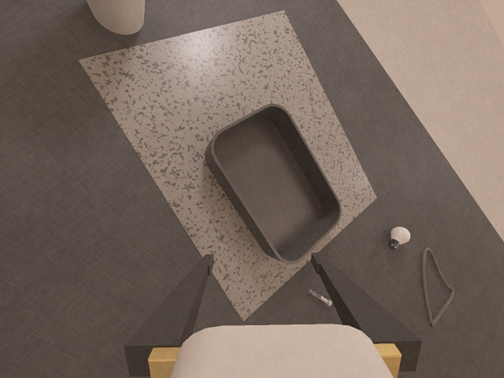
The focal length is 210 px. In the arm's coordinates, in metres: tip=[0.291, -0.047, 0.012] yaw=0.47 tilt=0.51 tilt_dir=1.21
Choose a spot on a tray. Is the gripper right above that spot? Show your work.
Tray: at (274, 183)
Spot straight below the gripper: (229, 242)
Gap right in the picture ≈ 0.065 m
Gap up in the picture ≈ 0.078 m
Picture right, in the arm's axes = (cos(yaw), sin(yaw)) = (cos(0.47), sin(0.47)) = (0.892, 0.453)
Picture up, in the arm's axes = (-sin(yaw), cos(yaw)) = (-0.453, 0.892)
Move = gap right × picture right + gap up × picture up = 0.065 × (0.892, 0.453) + 0.078 × (-0.453, 0.892) = (0.023, 0.099) m
Goal = tip + move = (0.291, -0.047) + (0.023, 0.099) = (0.314, 0.052) m
Distance to move = √(0.023² + 0.099²) = 0.102 m
Lined up (within 0.02 m)? 0.102 ≥ 0.02, so no
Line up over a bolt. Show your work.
Bolt: at (320, 297)
Spot straight below the gripper: (229, 242)
Gap right in the picture ≈ 0.133 m
Gap up in the picture ≈ -0.087 m
Picture right, in the arm's axes = (cos(yaw), sin(yaw)) = (cos(0.47), sin(0.47)) = (0.892, 0.453)
Picture up, in the arm's axes = (-sin(yaw), cos(yaw)) = (-0.453, 0.892)
Move = gap right × picture right + gap up × picture up = 0.133 × (0.892, 0.453) + (-0.087) × (-0.453, 0.892) = (0.158, -0.017) m
Goal = tip + move = (0.291, -0.047) + (0.158, -0.017) = (0.449, -0.064) m
Distance to move = √(0.158² + (-0.017)²) = 0.159 m
Already lined up (within 0.02 m)? 0.159 ≥ 0.02, so no
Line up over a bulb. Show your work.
Bulb: at (398, 237)
Spot straight below the gripper: (229, 242)
Gap right in the picture ≈ 0.296 m
Gap up in the picture ≈ -0.010 m, ignoring height (the point only appears above the landing spot because of the viewpoint)
Picture right, in the arm's axes = (cos(yaw), sin(yaw)) = (cos(0.47), sin(0.47)) = (0.892, 0.453)
Picture up, in the arm's axes = (-sin(yaw), cos(yaw)) = (-0.453, 0.892)
Move = gap right × picture right + gap up × picture up = 0.296 × (0.892, 0.453) + (-0.010) × (-0.453, 0.892) = (0.269, 0.125) m
Goal = tip + move = (0.291, -0.047) + (0.269, 0.125) = (0.560, 0.078) m
Distance to move = √(0.269² + 0.125²) = 0.297 m
Already lined up (within 0.02 m)? 0.297 ≥ 0.02, so no
